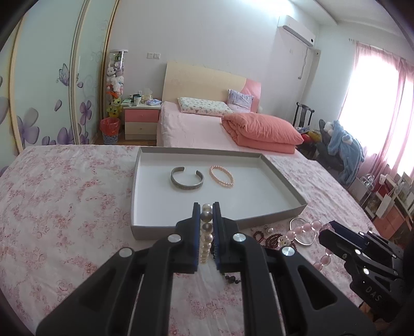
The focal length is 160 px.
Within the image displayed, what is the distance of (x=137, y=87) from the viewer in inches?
71.02

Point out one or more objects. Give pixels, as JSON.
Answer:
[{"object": "dull silver open cuff bangle", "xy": [186, 178]}, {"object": "small peach bead bracelet", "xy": [221, 176]}]

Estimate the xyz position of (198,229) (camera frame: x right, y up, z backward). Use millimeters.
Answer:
(-5, -36, -91)

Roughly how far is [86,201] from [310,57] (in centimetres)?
367.6

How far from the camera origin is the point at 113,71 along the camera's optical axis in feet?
4.61

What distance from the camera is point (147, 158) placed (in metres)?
0.34

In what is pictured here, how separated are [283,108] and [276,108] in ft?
0.65

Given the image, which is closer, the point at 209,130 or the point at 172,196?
the point at 172,196

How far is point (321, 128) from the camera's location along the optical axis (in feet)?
5.69

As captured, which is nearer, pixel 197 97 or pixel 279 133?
pixel 279 133

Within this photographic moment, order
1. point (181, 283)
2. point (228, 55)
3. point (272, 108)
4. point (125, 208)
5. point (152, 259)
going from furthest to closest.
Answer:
point (272, 108)
point (228, 55)
point (125, 208)
point (181, 283)
point (152, 259)

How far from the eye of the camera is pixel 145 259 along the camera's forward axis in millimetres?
68

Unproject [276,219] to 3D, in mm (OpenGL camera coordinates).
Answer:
(127, -92, -259)

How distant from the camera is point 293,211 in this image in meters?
0.27

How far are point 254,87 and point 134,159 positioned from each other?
240.3 centimetres

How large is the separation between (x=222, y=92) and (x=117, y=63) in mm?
1502

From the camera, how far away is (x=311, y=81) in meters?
2.25

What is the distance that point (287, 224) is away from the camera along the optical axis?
0.27m
